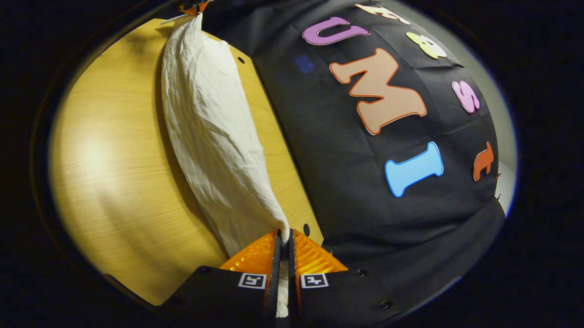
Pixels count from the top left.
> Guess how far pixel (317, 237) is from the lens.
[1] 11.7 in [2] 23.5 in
2
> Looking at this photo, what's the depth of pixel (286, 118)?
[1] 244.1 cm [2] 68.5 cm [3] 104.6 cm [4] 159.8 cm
2
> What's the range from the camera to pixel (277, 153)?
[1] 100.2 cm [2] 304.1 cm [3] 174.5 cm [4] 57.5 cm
4
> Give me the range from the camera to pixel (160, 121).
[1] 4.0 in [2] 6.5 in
2
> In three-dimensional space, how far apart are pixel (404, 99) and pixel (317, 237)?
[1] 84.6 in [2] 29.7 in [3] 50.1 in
2
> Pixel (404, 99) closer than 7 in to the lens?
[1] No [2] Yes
1
